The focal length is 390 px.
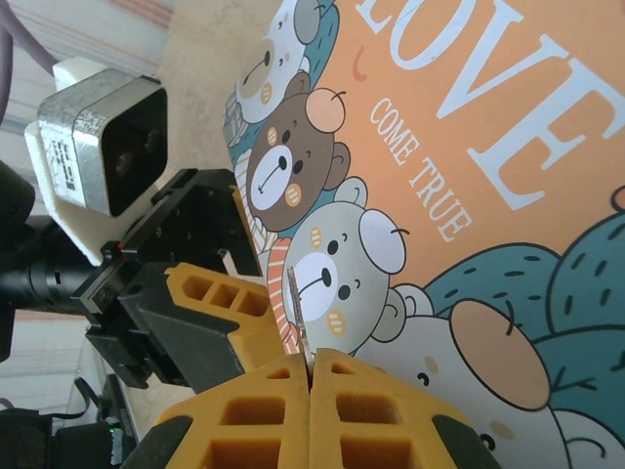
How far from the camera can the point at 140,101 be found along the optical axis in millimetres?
135

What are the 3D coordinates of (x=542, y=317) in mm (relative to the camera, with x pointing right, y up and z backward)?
(41, -15, -67)

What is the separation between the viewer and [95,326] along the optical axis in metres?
0.158

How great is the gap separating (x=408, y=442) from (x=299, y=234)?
75 mm

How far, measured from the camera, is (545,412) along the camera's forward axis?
2.56 inches

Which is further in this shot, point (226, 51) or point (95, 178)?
point (226, 51)

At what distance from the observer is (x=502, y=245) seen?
0.244 ft

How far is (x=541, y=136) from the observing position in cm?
7.2

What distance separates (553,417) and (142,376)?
0.161m

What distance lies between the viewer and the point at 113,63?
590 millimetres

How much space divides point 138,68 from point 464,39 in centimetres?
64.4

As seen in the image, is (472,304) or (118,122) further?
(118,122)

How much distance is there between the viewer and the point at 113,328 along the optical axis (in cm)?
15.6

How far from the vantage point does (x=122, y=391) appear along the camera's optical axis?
478mm

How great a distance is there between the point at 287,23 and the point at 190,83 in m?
0.339

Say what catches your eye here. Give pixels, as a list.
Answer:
- key [295, 308]

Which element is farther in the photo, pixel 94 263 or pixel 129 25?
pixel 129 25

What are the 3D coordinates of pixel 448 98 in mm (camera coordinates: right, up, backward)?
(32, 31, -89)
